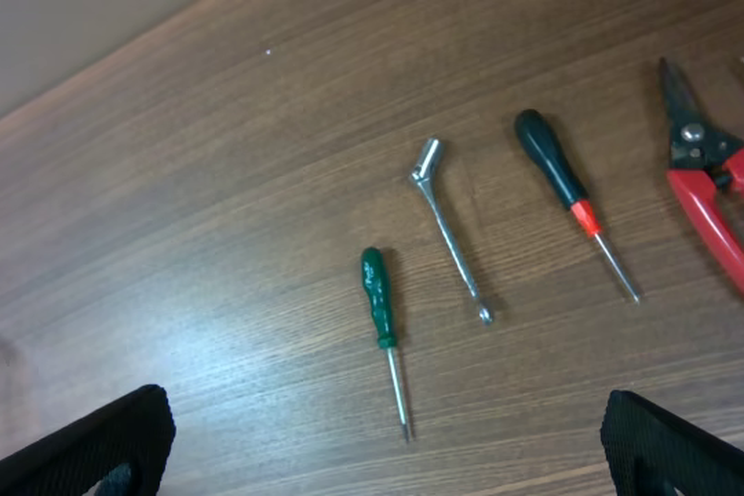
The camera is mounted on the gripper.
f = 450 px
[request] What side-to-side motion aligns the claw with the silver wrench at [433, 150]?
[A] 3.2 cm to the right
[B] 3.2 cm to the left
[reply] [A] 3.2 cm to the right
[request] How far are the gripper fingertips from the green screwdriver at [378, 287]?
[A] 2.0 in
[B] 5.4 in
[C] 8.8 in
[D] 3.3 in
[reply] [C] 8.8 in
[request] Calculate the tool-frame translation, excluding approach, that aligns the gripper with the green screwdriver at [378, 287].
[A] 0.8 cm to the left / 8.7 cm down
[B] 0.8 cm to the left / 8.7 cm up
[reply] [A] 0.8 cm to the left / 8.7 cm down
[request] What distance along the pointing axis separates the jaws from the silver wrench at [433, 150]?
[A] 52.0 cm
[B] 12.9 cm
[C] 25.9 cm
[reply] [C] 25.9 cm
